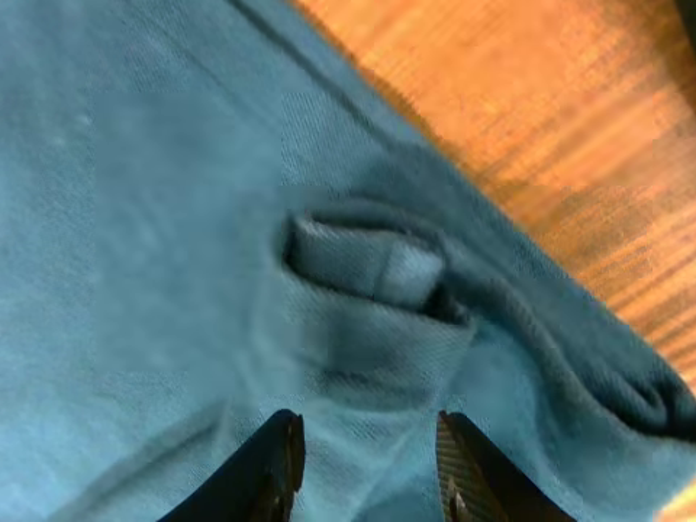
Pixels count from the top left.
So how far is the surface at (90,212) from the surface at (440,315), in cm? Roughly 11.8 cm
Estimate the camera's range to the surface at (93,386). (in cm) Roughly 18.3 cm
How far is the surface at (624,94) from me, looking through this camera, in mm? Roughly 100 mm
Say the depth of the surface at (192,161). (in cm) Roughly 14.0 cm
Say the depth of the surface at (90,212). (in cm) Roughly 15.8 cm
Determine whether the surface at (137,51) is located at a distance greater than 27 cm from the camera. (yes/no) No
